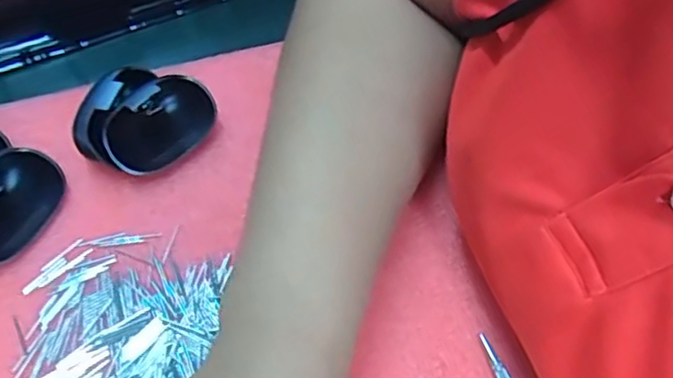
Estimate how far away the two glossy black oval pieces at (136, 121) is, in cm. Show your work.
Opposite edges: (73, 121), (216, 121)
Physical size: about 7.3 cm
Size in the image = 216 - 73 = 143 px
Focal length: about 640 px
Depth = focal length * physical size / size in the image = 640 * 7.3 / 143 = 32.7 cm
